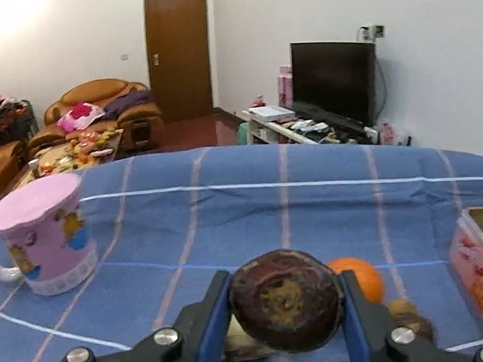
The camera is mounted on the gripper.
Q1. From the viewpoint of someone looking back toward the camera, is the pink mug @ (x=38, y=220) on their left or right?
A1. right

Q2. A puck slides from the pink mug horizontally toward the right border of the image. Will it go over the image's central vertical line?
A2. yes

